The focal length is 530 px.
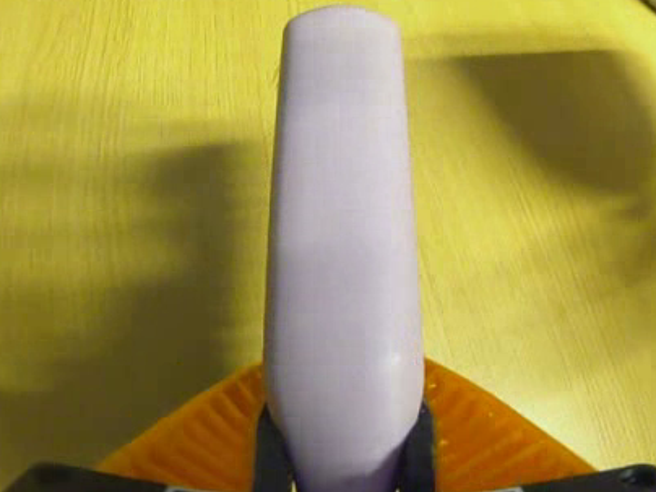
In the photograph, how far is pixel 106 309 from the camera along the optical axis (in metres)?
0.234

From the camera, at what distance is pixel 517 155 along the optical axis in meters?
0.308

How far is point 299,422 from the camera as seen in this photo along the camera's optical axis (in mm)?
113

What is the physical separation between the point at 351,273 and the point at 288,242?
17 mm

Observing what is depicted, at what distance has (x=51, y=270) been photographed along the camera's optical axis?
23.4 centimetres

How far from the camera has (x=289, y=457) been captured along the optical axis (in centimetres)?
11.2

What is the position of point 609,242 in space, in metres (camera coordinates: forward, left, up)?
(0.298, -0.178, -0.006)

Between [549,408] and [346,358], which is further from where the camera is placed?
[549,408]

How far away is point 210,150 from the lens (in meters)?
0.272

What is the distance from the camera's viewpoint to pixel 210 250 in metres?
0.254

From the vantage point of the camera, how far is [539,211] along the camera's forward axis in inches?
11.69

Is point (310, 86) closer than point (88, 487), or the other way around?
point (88, 487)

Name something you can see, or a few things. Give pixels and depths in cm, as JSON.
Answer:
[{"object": "pale broom", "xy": [340, 215], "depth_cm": 12.4}, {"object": "yellow desktop", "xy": [31, 150], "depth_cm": 24.9}]

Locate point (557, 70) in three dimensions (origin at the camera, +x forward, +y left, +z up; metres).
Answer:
(0.344, -0.176, 0.143)

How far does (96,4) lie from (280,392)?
31.2 centimetres

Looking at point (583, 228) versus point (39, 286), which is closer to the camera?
point (39, 286)

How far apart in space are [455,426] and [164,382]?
15.6 centimetres

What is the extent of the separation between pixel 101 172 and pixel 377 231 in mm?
190
